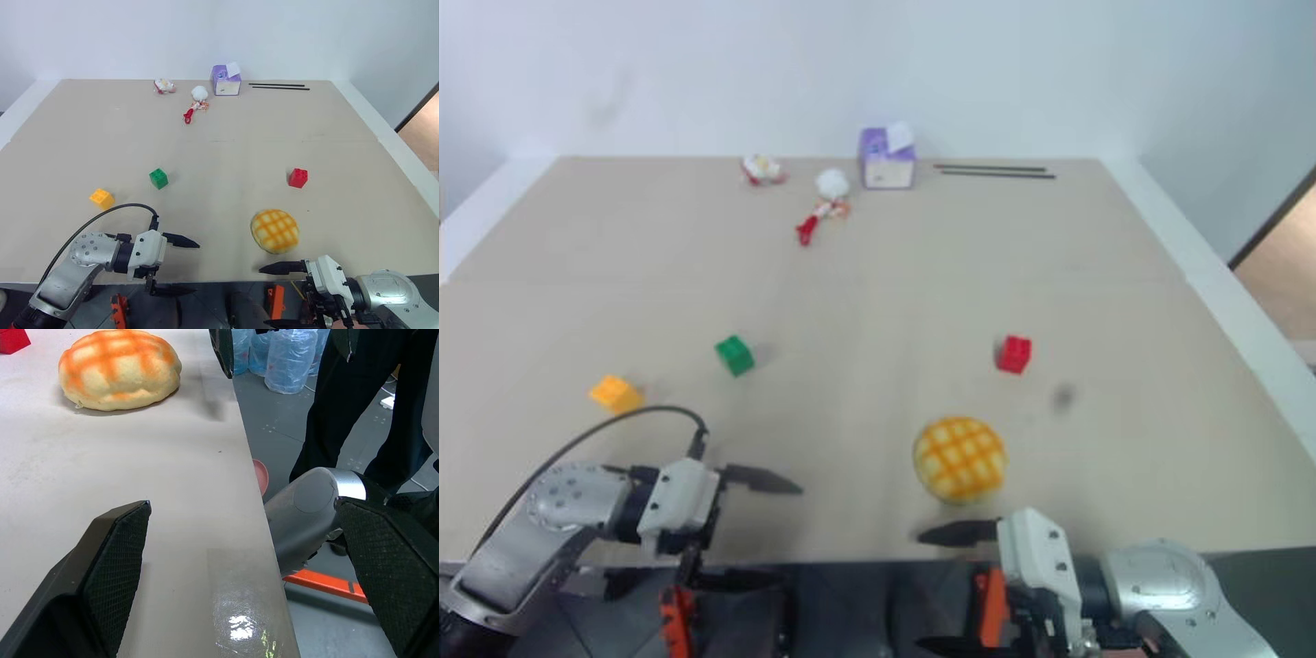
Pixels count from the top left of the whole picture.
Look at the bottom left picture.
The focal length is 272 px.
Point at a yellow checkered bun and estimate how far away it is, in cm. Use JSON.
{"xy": [119, 368], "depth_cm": 18.6}
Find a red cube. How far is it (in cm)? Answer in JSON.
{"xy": [12, 340], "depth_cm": 26.0}
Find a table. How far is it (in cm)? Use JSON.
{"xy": [137, 479], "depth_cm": 15.5}
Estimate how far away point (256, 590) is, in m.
0.116
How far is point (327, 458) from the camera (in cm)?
88.2
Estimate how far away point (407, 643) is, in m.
0.064
